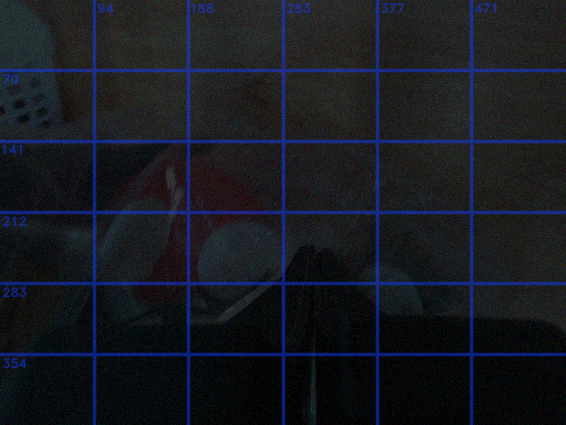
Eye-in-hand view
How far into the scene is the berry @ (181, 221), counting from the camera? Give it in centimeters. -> 15.6 cm.
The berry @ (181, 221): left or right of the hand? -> Left.
